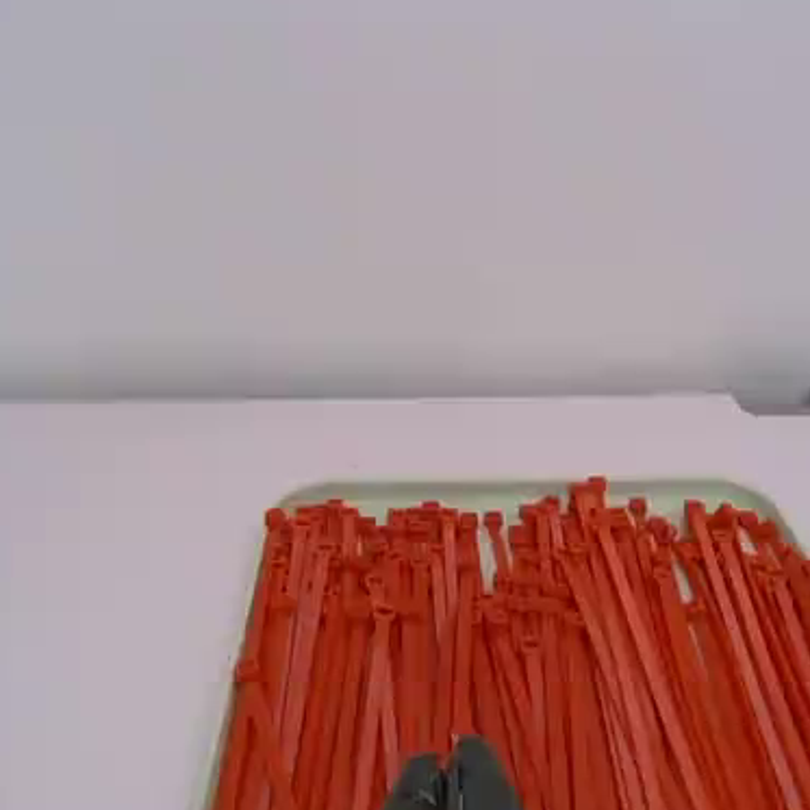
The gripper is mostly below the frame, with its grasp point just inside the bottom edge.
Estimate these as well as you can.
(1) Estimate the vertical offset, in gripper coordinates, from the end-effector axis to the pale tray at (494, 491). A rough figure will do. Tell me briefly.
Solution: The gripper should go 14 cm down.
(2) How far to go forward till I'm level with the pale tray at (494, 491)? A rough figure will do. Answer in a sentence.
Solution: The approach-axis offset between the TCP and the pale tray at (494, 491) is 34 cm.
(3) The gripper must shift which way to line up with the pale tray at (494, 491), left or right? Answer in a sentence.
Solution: In this image, the pale tray at (494, 491) sits on the gripper's right.
